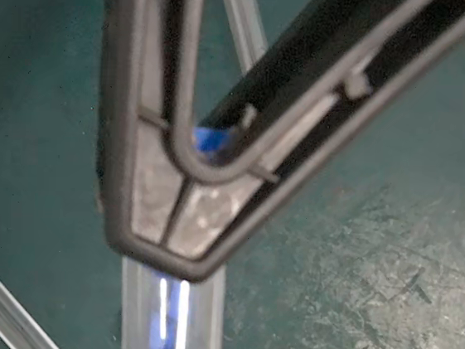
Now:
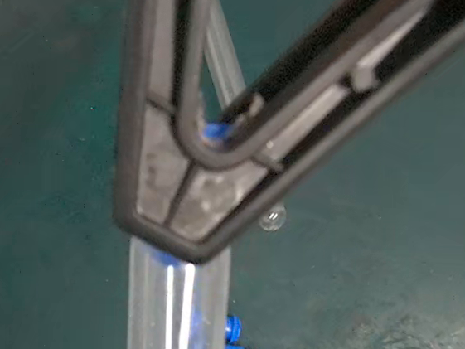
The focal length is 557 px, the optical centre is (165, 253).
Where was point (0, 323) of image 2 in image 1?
out of view
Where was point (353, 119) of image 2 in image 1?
on the gripper
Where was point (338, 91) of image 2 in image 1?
on the gripper
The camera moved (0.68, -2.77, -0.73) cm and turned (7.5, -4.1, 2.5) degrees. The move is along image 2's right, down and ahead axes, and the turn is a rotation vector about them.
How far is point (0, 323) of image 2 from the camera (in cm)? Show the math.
Match in image 1: out of view, so can't triangulate
Depth by eye ~ 25.0 cm
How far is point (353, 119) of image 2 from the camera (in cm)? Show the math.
Match in image 1: it moves with the camera, so can't triangulate
Depth by eye ~ 6.5 cm
